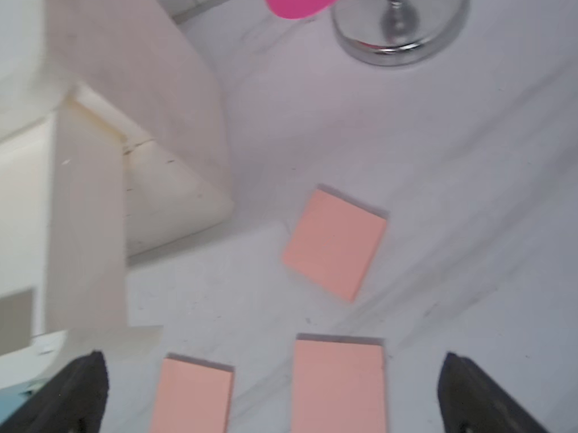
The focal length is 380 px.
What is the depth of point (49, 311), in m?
0.18
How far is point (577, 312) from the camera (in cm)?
28.3
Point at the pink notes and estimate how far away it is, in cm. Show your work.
Pixel: (338, 400)
Edge pixels: (291, 397), (386, 399)
Span in pixels = sqrt((386 - 291)^2 + (399 - 397)^2) = 95 px
Real span: about 7.9 cm
Depth = focal length * real span / span in pixels = 380 * 7.9 / 95 = 31.6 cm
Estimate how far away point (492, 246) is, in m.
0.32
